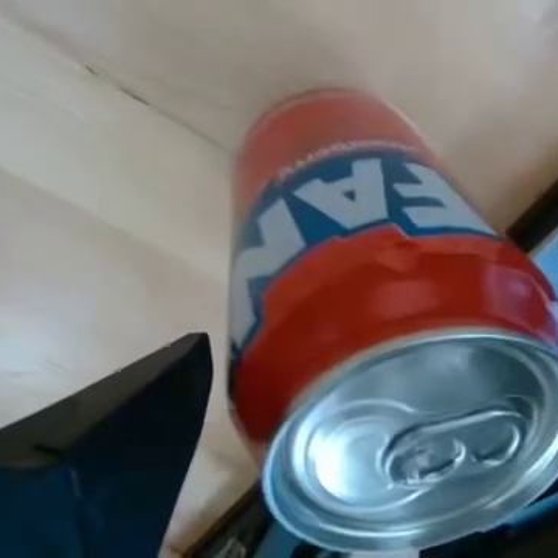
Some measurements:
Query: What distance is the silver lid from the robot's fingertips? Report lengths in cm.
Result: 2.3
Query: Tell me the distance from the viewpoint to the can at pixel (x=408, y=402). Report lengths in cm.
Result: 8.4
